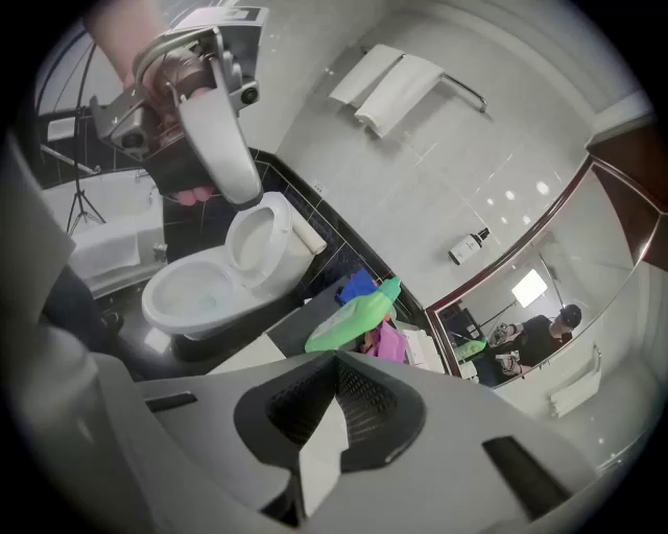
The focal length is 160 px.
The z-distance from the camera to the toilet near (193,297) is 0.703 metres.
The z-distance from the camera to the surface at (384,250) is 0.649 metres.
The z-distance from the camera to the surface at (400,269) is 0.636 metres.
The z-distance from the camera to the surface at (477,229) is 0.446 metres.
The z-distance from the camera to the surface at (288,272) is 0.771 metres.
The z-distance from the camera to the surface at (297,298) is 1.012 metres.
